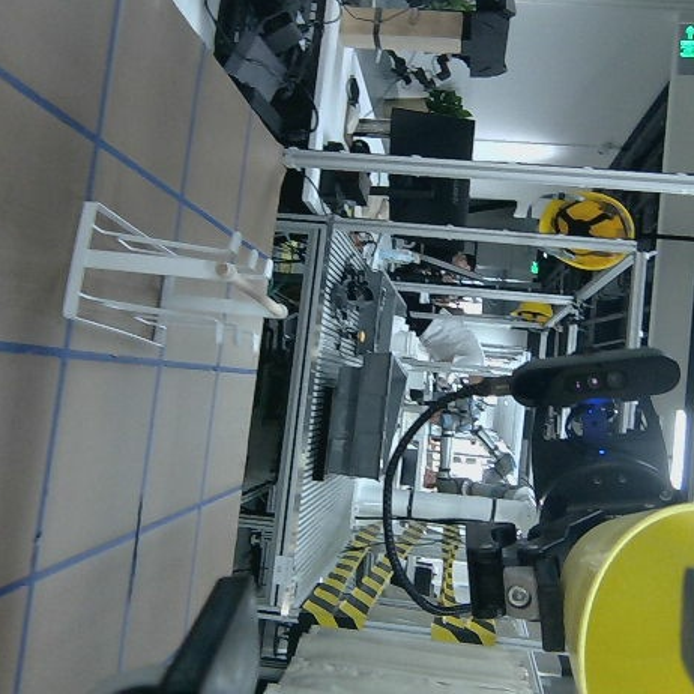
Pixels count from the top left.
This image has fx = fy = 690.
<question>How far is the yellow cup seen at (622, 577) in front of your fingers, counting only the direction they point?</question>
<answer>Estimated 10.8 cm.</answer>
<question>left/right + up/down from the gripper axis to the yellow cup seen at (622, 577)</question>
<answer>The gripper should go 7.1 cm right and 4.9 cm down.</answer>
